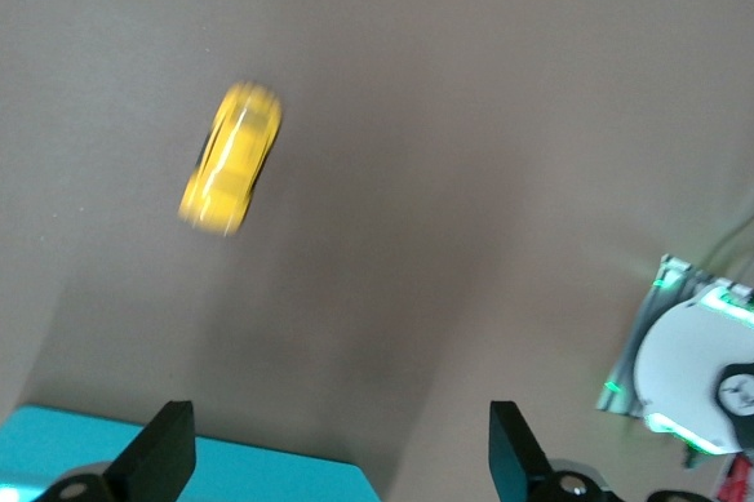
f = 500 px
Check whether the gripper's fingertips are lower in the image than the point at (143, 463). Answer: No
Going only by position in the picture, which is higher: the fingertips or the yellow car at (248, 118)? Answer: The yellow car at (248, 118)
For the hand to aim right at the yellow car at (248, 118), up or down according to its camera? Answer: Up
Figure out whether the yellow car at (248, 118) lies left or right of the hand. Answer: Left
